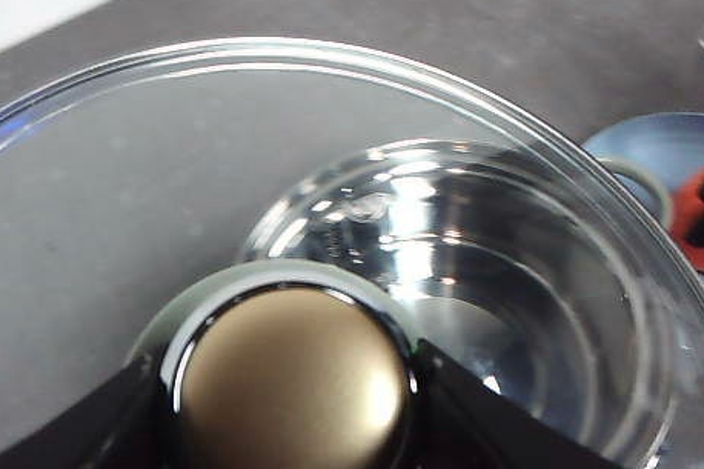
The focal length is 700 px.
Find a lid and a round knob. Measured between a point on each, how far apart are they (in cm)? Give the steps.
Lid: at (0, 285), depth ≈ 59.9 cm
Round knob: at (295, 383), depth ≈ 10.8 cm
Offset in the image plane ≈ 25.0 cm
Depth offset = 59.9 - 10.8 = 49.1 cm
Distance = √(offset in the image plane² + depth offset²) = √(25.0² + 49.1²) = 55.1 cm
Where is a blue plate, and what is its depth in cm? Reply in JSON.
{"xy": [670, 145], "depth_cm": 55.8}
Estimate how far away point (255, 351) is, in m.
0.11
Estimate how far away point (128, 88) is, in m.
0.18
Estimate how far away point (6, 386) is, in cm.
54.6
